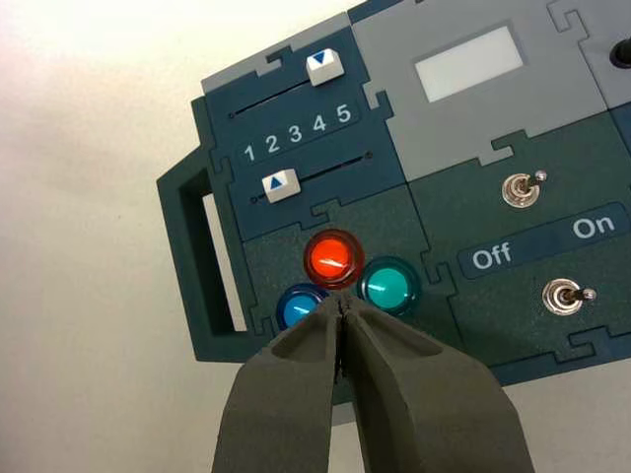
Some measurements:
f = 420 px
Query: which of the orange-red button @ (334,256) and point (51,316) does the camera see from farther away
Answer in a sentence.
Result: Out of the orange-red button @ (334,256) and point (51,316), the one further from the camera is point (51,316).
